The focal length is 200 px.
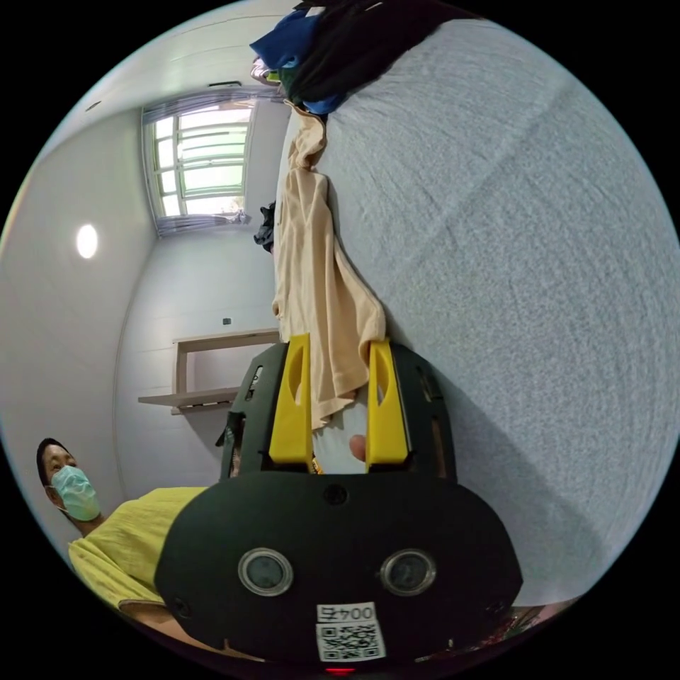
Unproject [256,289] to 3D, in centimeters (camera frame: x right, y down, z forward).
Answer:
(-152.7, -101.5, 333.7)

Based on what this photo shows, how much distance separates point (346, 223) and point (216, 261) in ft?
13.703

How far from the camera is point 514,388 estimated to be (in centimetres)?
8.4

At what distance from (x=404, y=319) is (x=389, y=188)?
0.134m

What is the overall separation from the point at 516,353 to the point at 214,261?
14.550 ft

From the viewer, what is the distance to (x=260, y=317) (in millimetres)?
3208

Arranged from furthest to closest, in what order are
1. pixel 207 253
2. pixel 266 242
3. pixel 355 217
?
pixel 207 253 → pixel 266 242 → pixel 355 217

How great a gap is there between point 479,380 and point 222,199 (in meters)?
5.058

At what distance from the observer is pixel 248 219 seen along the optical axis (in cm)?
362.9

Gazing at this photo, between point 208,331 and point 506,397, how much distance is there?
3.572 m

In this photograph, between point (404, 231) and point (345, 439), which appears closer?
point (404, 231)

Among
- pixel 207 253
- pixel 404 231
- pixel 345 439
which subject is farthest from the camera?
pixel 207 253

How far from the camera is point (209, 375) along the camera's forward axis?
9.103ft

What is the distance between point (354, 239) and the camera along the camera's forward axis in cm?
23.2

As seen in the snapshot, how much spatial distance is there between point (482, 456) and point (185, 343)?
3600mm

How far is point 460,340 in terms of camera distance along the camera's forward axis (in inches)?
4.71

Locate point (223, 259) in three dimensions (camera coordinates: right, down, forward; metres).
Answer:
(-2.333, -1.712, 3.345)

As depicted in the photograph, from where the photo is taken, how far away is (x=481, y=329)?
104 mm

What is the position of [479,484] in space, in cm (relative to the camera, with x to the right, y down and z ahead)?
(10.2, 10.2, 10.0)

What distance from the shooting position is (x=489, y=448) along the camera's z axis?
0.098 metres

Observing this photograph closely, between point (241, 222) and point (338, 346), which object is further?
point (241, 222)

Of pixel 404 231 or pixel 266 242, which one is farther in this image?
pixel 266 242

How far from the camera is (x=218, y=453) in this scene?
2293 millimetres
